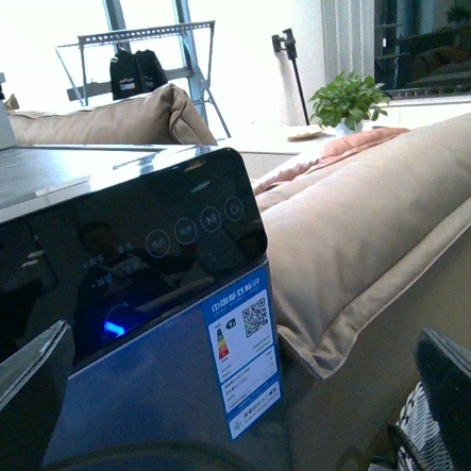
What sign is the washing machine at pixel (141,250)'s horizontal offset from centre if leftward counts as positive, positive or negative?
positive

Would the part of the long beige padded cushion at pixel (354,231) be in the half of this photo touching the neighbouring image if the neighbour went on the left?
no

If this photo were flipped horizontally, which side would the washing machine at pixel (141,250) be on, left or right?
right

